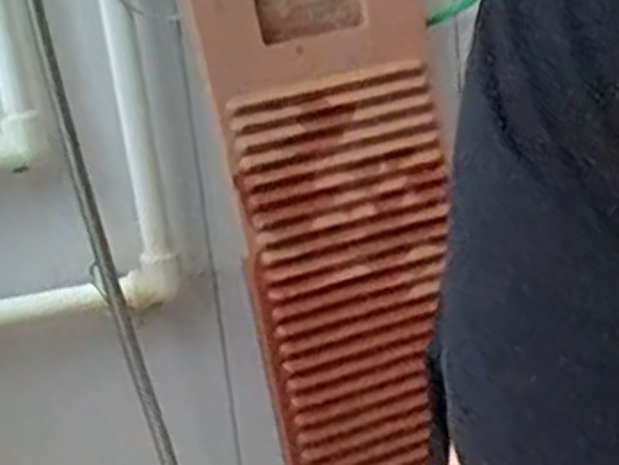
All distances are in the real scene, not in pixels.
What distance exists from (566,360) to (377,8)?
2.080 feet

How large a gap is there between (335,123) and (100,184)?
199 mm

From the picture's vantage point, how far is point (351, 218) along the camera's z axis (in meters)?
0.862

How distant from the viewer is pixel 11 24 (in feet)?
2.578

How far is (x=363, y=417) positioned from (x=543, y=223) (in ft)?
2.080

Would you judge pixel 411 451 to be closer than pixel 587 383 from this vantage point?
No

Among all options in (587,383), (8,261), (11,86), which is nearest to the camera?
(587,383)

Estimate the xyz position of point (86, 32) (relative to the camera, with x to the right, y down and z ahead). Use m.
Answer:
(-0.173, -0.154, 0.789)

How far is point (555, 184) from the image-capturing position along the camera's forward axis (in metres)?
0.270

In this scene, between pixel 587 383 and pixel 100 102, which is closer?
pixel 587 383

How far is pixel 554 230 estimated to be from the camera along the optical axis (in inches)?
10.68

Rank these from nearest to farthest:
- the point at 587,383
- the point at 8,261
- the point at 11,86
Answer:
1. the point at 587,383
2. the point at 11,86
3. the point at 8,261

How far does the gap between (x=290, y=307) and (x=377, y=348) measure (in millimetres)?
94

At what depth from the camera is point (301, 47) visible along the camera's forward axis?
83.4 cm

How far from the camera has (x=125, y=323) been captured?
848 millimetres

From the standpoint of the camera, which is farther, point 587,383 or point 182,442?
point 182,442

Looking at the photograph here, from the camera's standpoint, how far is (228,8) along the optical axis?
2.621 ft

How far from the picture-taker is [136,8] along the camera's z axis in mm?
826

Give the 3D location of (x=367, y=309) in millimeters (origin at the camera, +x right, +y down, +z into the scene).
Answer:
(49, 65, 878)

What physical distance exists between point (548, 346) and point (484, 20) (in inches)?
3.41

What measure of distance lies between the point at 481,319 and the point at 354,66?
0.610 m

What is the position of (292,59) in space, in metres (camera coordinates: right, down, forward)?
(-0.014, -0.140, 0.831)

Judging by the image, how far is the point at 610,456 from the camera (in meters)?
0.272
